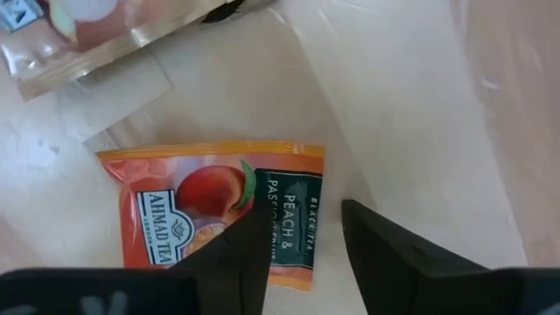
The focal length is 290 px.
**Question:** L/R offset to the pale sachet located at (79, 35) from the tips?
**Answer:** 2.5 in to the left

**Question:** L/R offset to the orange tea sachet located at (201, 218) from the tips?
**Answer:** 1.4 in to the left

